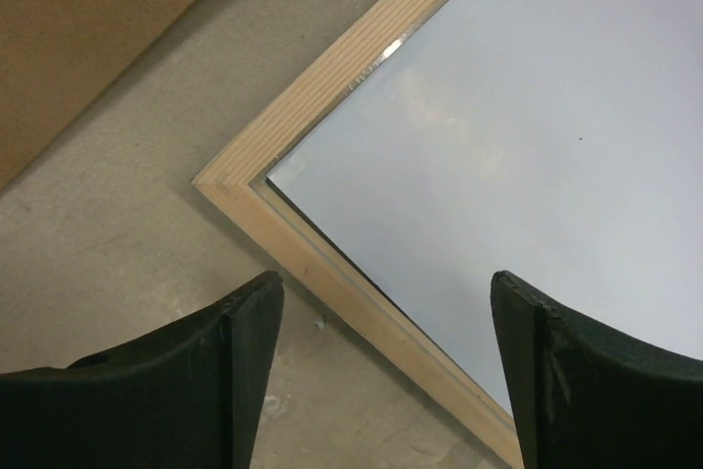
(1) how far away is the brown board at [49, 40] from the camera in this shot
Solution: 5.8 inches
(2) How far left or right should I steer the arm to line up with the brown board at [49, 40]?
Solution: 4.5 inches to the left
